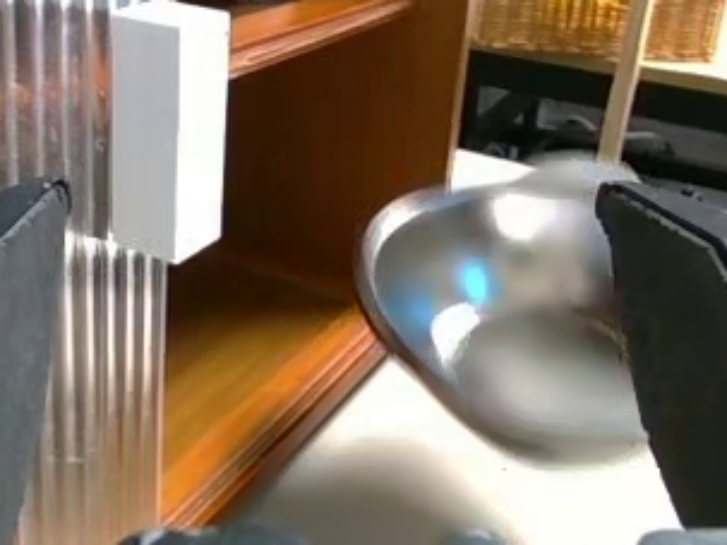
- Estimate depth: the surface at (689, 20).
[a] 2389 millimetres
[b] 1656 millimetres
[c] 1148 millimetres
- c
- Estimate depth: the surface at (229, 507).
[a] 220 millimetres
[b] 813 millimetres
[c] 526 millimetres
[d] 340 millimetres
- d
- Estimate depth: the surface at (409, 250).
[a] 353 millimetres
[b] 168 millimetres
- a
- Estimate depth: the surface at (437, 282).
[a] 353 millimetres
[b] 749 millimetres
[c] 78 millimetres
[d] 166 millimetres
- a
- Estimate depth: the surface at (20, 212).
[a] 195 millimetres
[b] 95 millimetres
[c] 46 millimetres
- b
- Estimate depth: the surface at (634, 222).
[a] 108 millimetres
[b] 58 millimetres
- a
